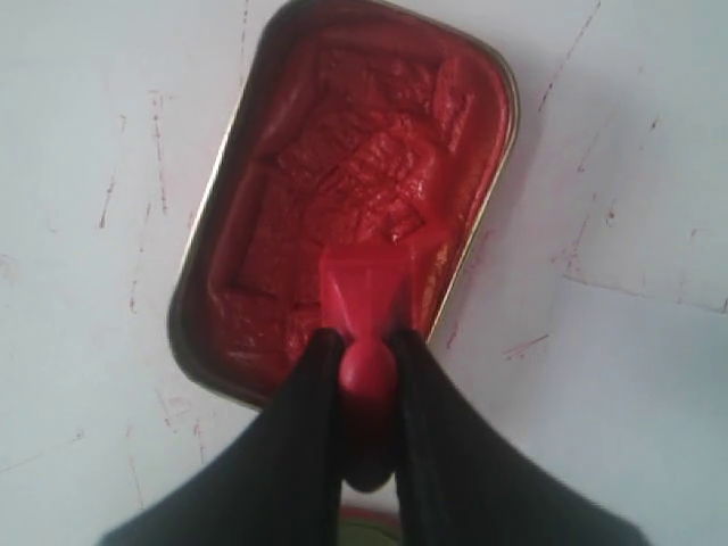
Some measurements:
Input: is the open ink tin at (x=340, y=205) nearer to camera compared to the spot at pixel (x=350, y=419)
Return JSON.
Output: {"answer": false}
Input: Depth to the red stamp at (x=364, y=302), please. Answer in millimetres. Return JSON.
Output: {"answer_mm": 114}
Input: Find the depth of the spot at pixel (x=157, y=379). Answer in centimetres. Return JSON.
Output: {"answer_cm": 20.0}
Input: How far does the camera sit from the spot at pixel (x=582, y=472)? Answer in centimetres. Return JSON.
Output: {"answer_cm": 20.2}
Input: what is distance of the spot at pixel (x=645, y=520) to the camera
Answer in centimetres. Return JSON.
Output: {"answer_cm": 20.3}
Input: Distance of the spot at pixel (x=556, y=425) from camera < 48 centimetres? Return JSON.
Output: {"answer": true}
